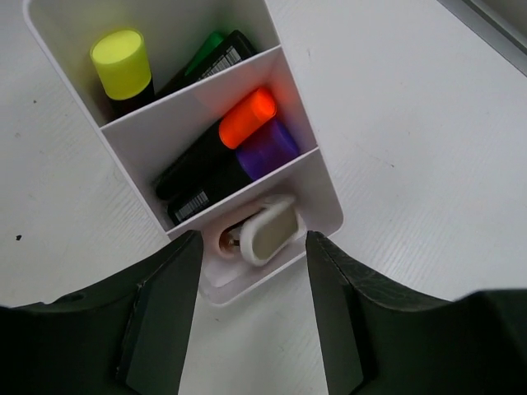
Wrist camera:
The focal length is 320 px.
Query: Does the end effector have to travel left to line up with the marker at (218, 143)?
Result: yes
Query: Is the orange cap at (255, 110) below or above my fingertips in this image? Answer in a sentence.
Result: The orange cap at (255, 110) appears above the fingertips in the image.
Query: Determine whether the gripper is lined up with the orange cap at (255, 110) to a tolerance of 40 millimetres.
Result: yes
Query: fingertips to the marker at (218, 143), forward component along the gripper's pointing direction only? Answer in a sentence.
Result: The forward distance from the fingertips along the gripper's pointing direction to the marker at (218, 143) is 6.8 centimetres.
